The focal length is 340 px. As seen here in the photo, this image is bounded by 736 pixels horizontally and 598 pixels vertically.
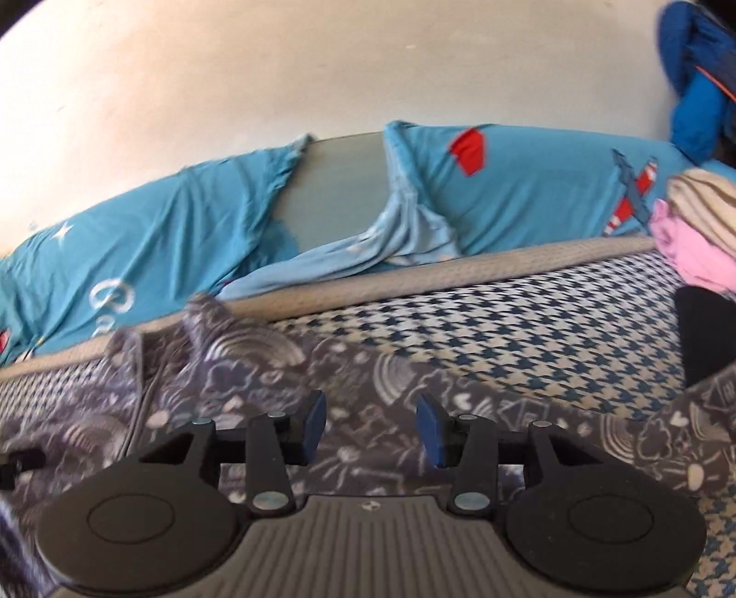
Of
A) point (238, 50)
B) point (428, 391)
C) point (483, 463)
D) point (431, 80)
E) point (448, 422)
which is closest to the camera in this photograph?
point (483, 463)

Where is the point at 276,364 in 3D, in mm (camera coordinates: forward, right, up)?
(251, -71, -33)

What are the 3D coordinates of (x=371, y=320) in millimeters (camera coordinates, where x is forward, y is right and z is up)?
(335, 1, -1)

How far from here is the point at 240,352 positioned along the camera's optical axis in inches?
9.83

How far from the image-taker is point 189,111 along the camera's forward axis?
0.34 m

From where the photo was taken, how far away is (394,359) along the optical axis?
27.0 cm

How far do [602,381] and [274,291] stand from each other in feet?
1.09

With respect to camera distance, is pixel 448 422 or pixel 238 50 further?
pixel 238 50

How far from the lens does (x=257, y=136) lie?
0.38 meters

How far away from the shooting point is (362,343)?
308 mm

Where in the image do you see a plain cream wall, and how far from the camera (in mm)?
[276,83], 351 mm

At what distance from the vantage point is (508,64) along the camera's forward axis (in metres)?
0.37

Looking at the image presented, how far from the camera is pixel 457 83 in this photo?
1.258 feet

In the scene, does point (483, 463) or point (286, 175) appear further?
point (286, 175)

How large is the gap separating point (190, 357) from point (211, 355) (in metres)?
0.04

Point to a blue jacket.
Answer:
(695, 92)

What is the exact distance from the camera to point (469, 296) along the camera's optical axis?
350 mm

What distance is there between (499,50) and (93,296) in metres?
0.66

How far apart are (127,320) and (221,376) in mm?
232
